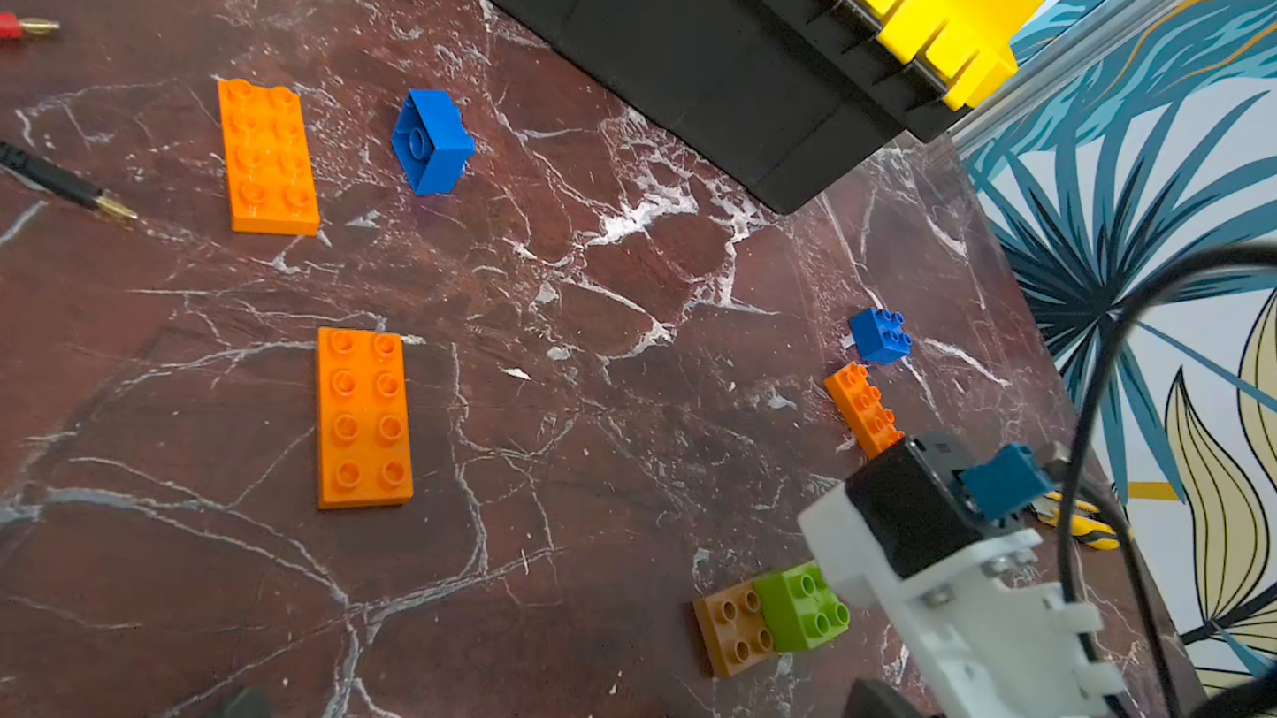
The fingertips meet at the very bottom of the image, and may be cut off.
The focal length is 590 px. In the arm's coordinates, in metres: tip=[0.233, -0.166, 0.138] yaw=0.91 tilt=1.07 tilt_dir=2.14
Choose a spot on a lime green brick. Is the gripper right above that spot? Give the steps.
Lime green brick: pixel (807, 614)
Going straight down, the gripper lands at: (344, 716)
Gap right in the image ≈ 0.191 m
Gap up in the image ≈ 0.038 m
Image right, in the arm's axes = (cos(yaw), sin(yaw)) = (cos(0.91), sin(0.91)) = (0.614, 0.790)
Image up, in the arm's axes = (-sin(yaw), cos(yaw)) = (-0.790, 0.614)
Move = gap right × image right + gap up × image up = 0.191 × (0.614, 0.790) + 0.038 × (-0.790, 0.614) = (0.087, 0.174) m
New position = tip + move = (0.233, -0.166) + (0.087, 0.174) = (0.320, 0.008) m
Distance to move = √(0.087² + 0.174²) = 0.195 m
Lined up (within 0.02 m)? 0.195 ≥ 0.02, so no
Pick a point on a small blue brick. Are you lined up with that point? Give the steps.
Small blue brick: pixel (430, 140)
Going straight down, the gripper lands at: (344, 716)
Gap right in the image ≈ -0.004 m
Gap up in the image ≈ 0.217 m
Image right, in the arm's axes = (cos(yaw), sin(yaw)) = (cos(0.91), sin(0.91)) = (0.614, 0.790)
Image up, in the arm's axes = (-sin(yaw), cos(yaw)) = (-0.790, 0.614)
Move = gap right × image right + gap up × image up = -0.004 × (0.614, 0.790) + 0.217 × (-0.790, 0.614) = (-0.174, 0.130) m
New position = tip + move = (0.233, -0.166) + (-0.174, 0.130) = (0.059, -0.036) m
Distance to move = √((-0.174)² + 0.130²) = 0.217 m
Lined up (within 0.02 m)? 0.217 ≥ 0.02, so no
